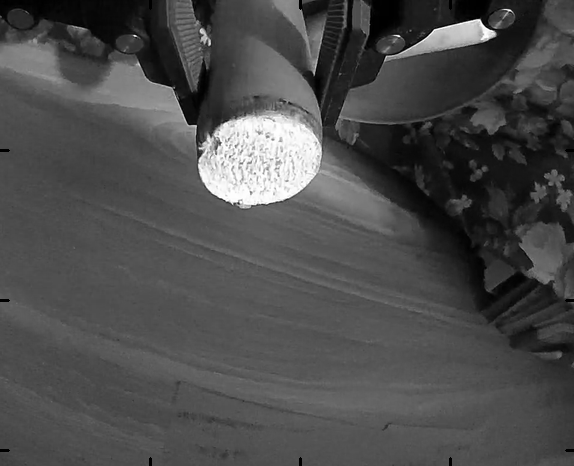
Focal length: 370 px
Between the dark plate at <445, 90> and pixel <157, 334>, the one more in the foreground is pixel <157, 334>.
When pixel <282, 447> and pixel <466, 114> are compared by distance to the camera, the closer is pixel <282, 447>.
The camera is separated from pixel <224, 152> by 8.9 centimetres.
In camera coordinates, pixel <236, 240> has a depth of 21.3 centimetres.
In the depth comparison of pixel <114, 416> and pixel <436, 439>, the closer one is pixel <114, 416>.
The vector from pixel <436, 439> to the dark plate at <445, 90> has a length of 22.0 centimetres.
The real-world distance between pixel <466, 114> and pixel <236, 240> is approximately 19.1 centimetres.
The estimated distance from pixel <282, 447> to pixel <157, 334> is 8.4 centimetres.
